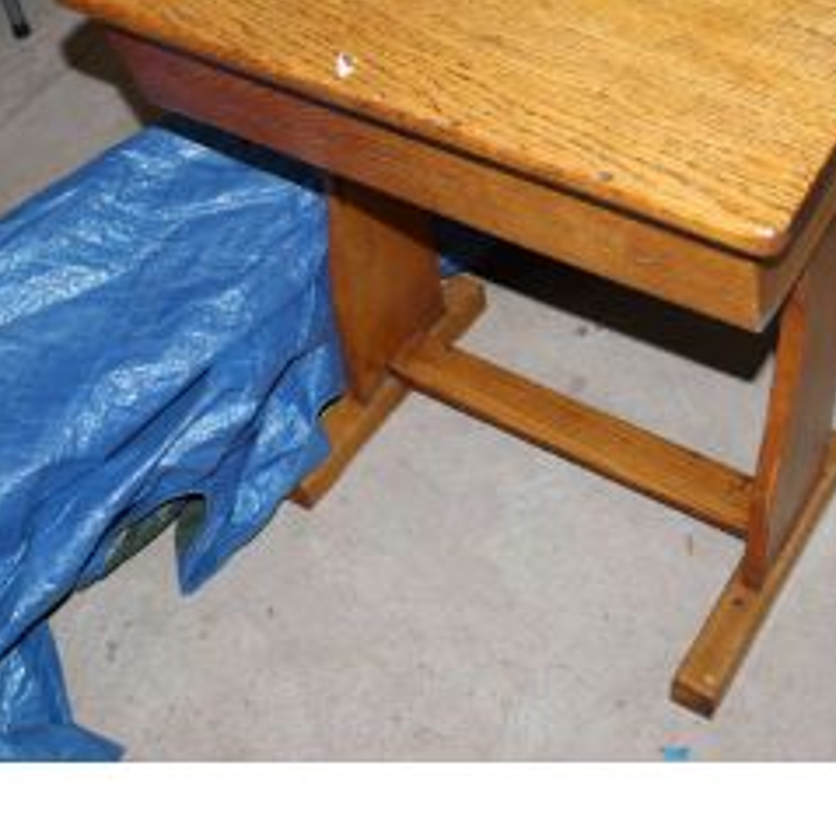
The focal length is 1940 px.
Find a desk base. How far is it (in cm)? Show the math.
Pixel: (575, 431)
Edge pixels: (337, 299), (827, 501)
Span in the image = sqrt((827 - 337)^2 + (501 - 299)^2) = 530 px
True span ≈ 43.6 cm
Depth = focal length * true span / span in the image = 1940 * 43.6 / 530 = 159.6 cm
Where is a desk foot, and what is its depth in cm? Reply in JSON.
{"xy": [750, 599], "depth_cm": 155.4}
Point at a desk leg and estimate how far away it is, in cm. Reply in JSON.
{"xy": [785, 456], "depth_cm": 144.6}
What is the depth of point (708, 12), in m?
1.198
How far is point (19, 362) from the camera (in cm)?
155.8
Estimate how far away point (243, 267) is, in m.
1.648
